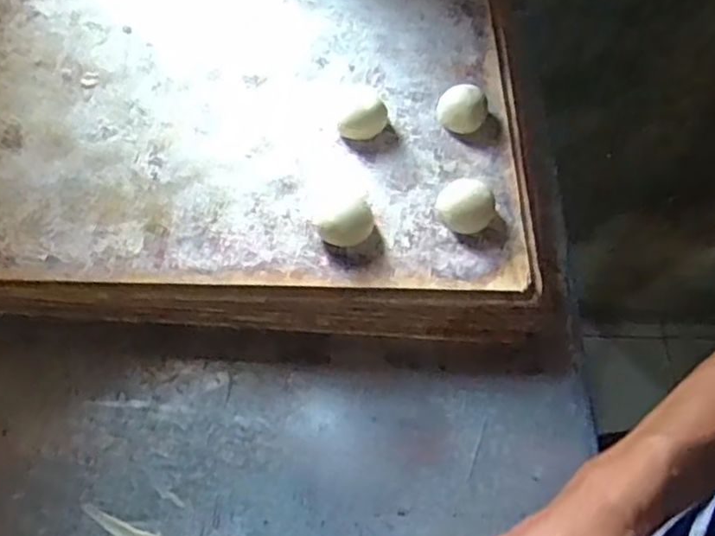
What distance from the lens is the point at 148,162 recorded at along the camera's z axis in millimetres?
551

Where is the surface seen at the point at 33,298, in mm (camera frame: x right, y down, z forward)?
(-255, 23, 516)

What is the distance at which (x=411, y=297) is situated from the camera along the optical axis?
0.512m

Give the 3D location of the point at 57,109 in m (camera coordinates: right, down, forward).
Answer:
(-0.269, -0.143, 0.576)

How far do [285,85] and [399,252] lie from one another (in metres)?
0.200

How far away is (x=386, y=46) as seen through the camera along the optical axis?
2.037ft

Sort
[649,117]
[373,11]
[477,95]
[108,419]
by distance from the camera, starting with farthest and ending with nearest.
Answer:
[649,117], [373,11], [477,95], [108,419]

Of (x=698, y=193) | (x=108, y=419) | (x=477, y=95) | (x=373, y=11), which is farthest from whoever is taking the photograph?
(x=698, y=193)

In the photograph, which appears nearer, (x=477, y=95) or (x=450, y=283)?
(x=450, y=283)

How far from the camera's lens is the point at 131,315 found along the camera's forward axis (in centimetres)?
53.8

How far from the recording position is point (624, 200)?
3.816 ft

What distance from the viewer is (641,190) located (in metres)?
1.146

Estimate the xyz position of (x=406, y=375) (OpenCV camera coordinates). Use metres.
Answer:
(0.037, 0.082, 0.540)

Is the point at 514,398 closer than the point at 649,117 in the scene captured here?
Yes

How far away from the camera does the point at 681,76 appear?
36.96 inches

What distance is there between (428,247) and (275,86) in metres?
0.212

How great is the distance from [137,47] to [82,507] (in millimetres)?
405

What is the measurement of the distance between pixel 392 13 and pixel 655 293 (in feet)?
3.684

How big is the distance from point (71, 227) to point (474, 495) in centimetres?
36.5

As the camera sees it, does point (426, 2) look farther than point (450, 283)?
Yes

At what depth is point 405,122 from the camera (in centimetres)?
58.3

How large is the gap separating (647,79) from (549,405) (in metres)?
0.607

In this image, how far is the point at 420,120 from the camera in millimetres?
584
